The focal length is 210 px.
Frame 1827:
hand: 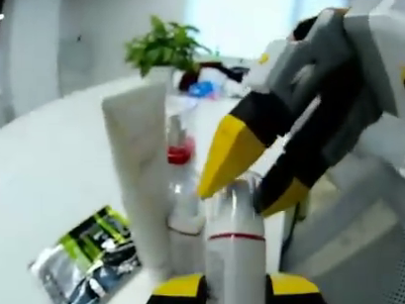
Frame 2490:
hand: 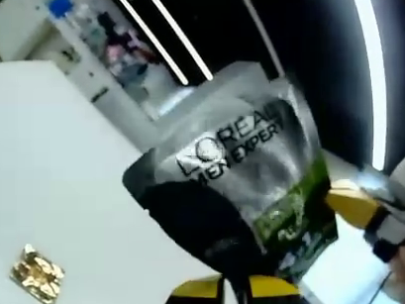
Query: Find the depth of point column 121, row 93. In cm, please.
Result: 116.7
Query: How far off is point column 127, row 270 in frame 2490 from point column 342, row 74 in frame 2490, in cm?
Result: 273.8
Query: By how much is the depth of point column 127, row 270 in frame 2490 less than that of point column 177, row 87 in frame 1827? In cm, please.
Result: 72.3
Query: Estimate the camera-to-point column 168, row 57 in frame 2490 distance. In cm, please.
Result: 452.6
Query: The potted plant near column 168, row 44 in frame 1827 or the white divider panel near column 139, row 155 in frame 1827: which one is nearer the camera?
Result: white divider panel
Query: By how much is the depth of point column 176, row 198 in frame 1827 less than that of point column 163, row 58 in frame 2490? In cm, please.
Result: 438.8
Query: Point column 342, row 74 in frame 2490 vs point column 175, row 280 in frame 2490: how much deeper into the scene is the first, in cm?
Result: 160.4
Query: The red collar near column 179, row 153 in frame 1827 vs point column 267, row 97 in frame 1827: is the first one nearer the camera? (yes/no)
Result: no
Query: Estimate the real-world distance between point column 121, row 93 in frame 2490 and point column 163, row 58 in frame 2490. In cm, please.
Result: 386.0
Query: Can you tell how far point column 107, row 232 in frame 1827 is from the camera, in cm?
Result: 23.7
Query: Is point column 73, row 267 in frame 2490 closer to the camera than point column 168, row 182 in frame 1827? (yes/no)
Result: no
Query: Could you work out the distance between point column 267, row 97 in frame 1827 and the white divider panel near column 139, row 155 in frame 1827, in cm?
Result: 8.0
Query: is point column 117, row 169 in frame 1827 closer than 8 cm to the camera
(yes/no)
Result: no
